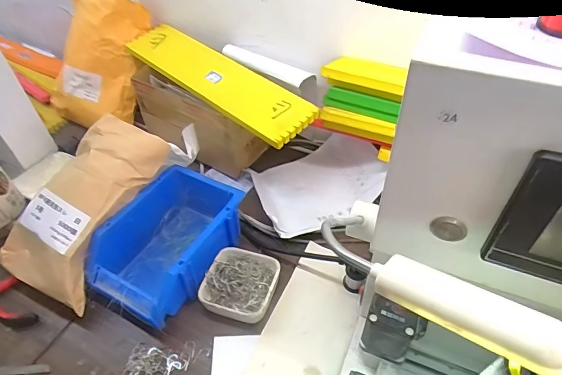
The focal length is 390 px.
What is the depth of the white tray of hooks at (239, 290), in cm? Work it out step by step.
Endpoints: (205, 274), (272, 296)
True span ≈ 8.5 cm
Span in the image = √((272 - 205)² + (296 - 274)²) = 71 px
Depth = focal length × true span / span in the image = 390 × 8.5 / 71 = 46.7 cm
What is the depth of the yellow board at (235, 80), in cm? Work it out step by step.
Endpoints: (138, 36), (302, 131)
True span ≈ 27.6 cm
Span in the image = √((302 - 138)² + (131 - 36)²) = 190 px
Depth = focal length × true span / span in the image = 390 × 27.6 / 190 = 56.7 cm
